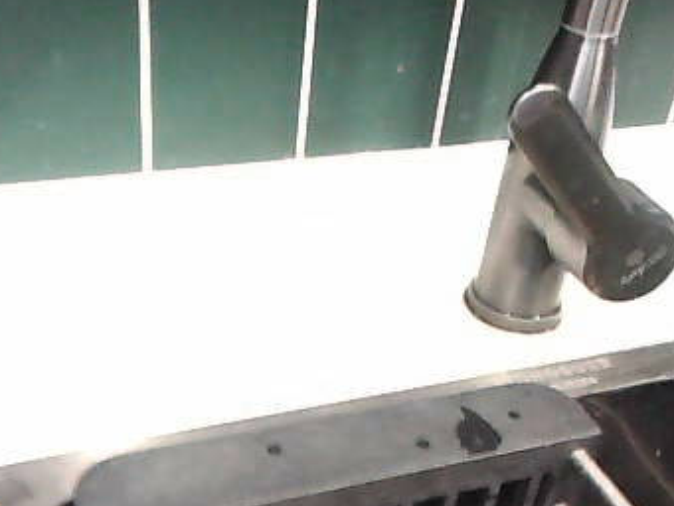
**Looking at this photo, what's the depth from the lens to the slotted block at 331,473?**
About 33.5 centimeters from the camera.

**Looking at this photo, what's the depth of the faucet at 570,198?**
About 35.5 centimeters from the camera.

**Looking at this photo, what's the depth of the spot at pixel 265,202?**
About 44.2 centimeters from the camera.

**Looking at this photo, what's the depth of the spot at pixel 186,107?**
About 40.9 centimeters from the camera.

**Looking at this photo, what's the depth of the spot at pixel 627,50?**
About 50.0 centimeters from the camera.

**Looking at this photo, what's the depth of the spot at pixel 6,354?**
About 38.6 centimeters from the camera.

